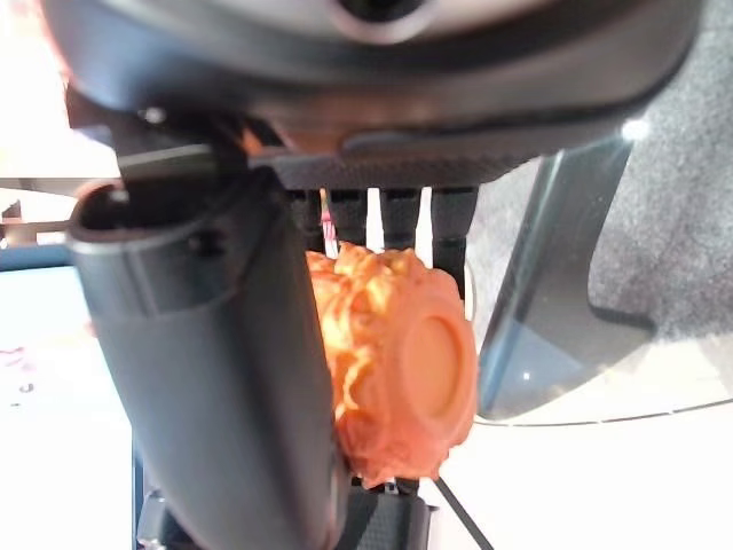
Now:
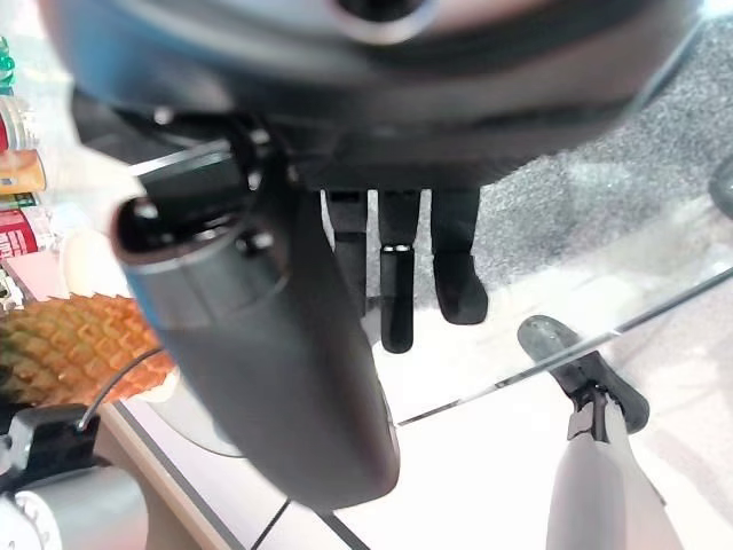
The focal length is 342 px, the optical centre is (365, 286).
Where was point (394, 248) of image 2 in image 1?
moved
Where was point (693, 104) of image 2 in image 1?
out of view
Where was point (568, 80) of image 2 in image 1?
on the gripper
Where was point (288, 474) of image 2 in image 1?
on the gripper
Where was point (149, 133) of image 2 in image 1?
on the gripper
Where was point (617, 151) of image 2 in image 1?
out of view
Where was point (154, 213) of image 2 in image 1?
on the gripper
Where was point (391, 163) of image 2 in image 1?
on the gripper
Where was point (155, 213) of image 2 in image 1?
on the gripper
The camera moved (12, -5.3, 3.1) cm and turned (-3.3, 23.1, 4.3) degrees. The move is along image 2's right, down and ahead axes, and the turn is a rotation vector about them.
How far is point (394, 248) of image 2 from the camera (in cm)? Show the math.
In image 1: it moved, so can't triangulate
Depth by eye ~ 14.6 cm
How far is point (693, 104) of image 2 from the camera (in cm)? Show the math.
In image 1: out of view, so can't triangulate
Depth by eye ~ 34.5 cm
